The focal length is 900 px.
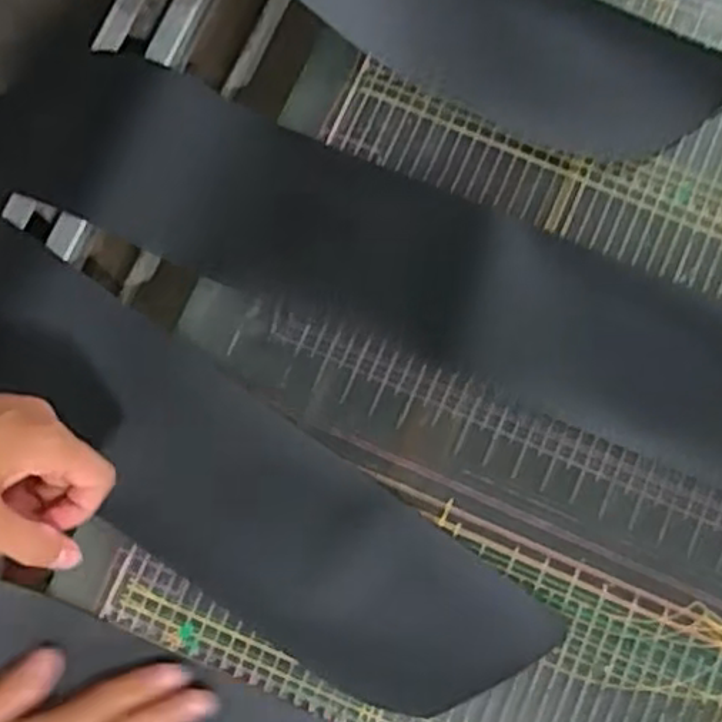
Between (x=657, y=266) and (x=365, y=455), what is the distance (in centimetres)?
23.2

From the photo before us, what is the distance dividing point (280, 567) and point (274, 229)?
0.217 meters

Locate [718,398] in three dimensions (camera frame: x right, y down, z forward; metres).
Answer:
(0.230, 0.024, 0.574)

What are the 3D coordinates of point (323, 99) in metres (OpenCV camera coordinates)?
(-0.025, -0.176, 0.609)

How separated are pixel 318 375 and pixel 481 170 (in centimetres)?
18.0

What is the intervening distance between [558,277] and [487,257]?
49mm

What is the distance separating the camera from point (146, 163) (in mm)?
575

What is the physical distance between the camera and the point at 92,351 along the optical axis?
1.851 ft

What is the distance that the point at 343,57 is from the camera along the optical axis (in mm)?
607

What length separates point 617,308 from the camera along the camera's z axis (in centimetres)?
58.5

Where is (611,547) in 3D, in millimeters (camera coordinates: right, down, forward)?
(157, 116, 555)

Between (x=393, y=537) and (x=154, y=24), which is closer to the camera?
(x=393, y=537)

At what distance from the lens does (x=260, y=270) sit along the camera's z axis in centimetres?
58.3

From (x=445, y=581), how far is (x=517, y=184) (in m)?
0.267

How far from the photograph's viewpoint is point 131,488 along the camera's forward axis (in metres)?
0.554

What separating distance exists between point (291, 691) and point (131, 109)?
37.7 centimetres

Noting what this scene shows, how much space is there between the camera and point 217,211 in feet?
1.912

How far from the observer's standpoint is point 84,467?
0.482 meters

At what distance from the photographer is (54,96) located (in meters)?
0.578
